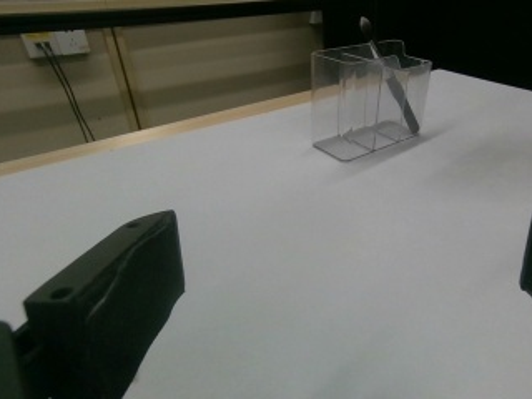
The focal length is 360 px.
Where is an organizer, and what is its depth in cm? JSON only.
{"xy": [368, 87], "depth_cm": 34.5}
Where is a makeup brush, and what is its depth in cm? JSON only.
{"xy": [366, 27], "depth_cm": 38.8}
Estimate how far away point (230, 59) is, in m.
1.568
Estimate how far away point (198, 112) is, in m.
1.574
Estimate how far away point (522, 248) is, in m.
0.265
